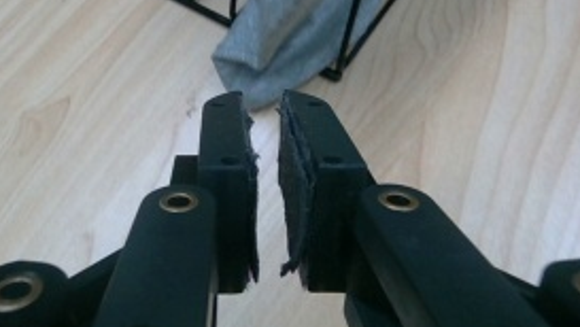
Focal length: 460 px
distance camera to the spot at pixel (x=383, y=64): 0.224 m
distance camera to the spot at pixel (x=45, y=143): 0.221 m
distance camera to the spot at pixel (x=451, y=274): 0.062 m
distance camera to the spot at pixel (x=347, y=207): 0.084 m
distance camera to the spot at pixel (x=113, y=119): 0.223 m
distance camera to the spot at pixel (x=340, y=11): 0.231 m
